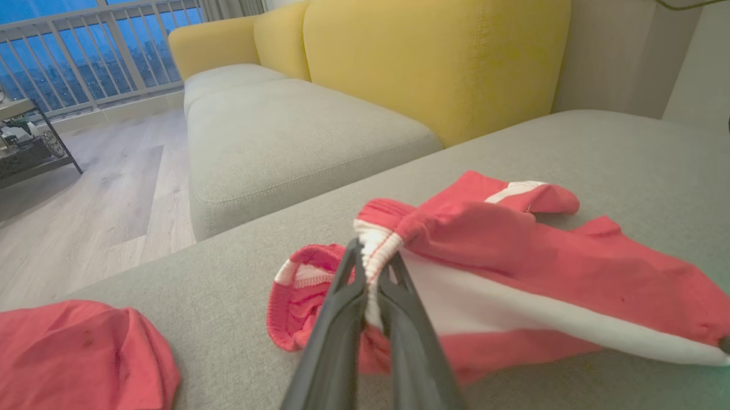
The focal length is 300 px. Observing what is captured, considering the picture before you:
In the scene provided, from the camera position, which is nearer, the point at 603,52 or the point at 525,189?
the point at 525,189

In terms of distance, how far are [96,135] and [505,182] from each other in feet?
10.174

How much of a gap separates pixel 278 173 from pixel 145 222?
2.914ft

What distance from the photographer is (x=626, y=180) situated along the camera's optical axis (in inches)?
13.51

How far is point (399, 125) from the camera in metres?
0.693

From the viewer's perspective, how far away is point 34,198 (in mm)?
1449

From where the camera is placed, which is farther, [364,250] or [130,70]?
[130,70]

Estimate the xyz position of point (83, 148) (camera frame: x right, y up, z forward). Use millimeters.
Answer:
(-2011, 403, 2053)

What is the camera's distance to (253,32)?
209.7 cm

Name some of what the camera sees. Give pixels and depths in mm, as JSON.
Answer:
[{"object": "yellow sofa", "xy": [430, 50], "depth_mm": 648}, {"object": "waistband", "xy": [375, 245], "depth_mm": 92}]

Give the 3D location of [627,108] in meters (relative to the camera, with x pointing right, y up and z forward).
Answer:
(0.551, 0.204, 0.594)

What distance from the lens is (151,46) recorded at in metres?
2.668

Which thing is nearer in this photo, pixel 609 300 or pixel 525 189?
pixel 609 300

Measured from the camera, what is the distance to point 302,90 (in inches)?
43.11

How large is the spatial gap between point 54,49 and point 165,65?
2.776 feet

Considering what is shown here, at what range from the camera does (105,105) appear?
2.704 meters

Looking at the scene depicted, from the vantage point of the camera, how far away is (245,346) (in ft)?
0.748

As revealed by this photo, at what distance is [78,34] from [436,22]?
10.988 feet
